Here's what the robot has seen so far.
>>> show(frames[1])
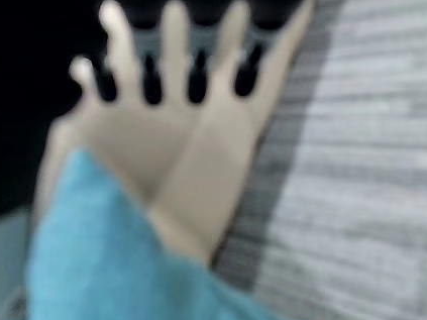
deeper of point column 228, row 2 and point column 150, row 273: point column 150, row 273
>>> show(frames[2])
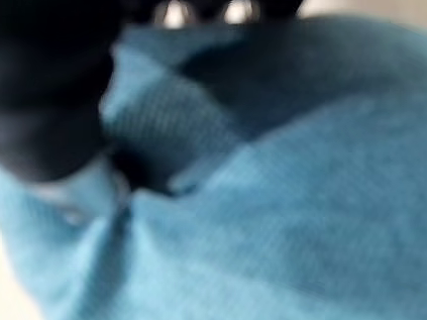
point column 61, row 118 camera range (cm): 6.8
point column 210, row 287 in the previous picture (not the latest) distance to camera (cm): 11.6
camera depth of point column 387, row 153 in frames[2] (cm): 11.0
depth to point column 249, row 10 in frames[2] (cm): 12.1
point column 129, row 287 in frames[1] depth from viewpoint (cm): 9.8
